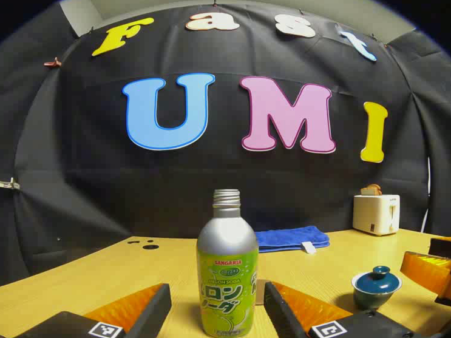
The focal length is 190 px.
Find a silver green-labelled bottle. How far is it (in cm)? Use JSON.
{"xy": [226, 246], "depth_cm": 16.9}
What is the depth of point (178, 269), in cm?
44.4
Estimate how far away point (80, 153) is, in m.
0.599
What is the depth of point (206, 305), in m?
0.185
